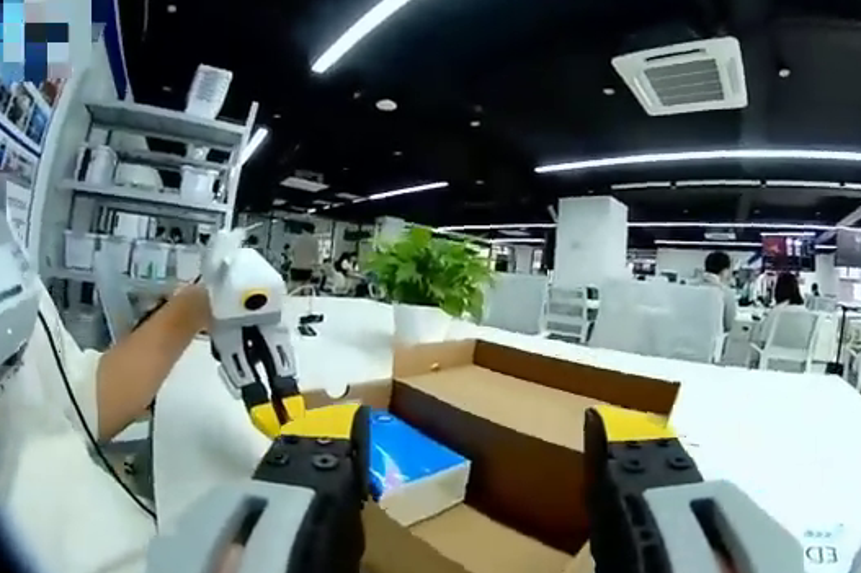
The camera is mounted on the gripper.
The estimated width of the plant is 7.1 inches.
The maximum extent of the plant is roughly 13.1 inches.
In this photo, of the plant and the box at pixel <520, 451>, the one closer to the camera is the box.
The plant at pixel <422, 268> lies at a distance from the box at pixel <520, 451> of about 25.1 inches.
